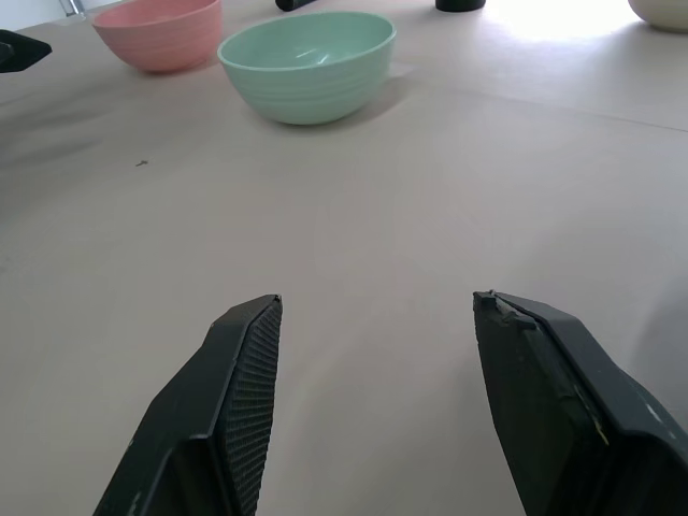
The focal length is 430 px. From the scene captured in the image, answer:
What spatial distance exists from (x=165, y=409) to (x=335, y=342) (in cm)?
10.0

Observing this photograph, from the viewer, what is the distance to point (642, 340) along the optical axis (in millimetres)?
156

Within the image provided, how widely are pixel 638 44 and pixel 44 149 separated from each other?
1.665ft

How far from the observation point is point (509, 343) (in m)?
0.079

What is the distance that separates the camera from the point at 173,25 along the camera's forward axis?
15.24 inches

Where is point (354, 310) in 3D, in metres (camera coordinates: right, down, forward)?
(0.007, 0.021, 0.176)

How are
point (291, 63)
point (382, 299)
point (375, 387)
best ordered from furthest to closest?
1. point (291, 63)
2. point (382, 299)
3. point (375, 387)

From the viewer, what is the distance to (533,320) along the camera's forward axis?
2.98 inches

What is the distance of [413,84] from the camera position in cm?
34.6

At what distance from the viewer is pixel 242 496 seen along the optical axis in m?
0.065

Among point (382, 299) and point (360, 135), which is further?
point (360, 135)

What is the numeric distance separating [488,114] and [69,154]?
0.317 m

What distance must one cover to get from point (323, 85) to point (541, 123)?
5.82 inches

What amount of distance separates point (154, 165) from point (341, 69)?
0.144m

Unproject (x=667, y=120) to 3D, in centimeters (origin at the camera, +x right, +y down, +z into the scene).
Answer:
(21.0, -8.8, 26.7)

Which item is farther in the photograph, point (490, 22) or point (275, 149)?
point (490, 22)

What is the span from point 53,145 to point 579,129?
0.394m

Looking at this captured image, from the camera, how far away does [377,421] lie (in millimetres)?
109

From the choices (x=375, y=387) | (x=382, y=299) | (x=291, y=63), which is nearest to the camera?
(x=375, y=387)

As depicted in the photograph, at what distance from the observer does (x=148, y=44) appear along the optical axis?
0.397 m

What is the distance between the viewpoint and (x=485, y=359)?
3.64 inches

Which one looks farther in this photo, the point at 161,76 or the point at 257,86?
the point at 161,76

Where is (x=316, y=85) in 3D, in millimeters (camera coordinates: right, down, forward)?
(-14, -111, 272)
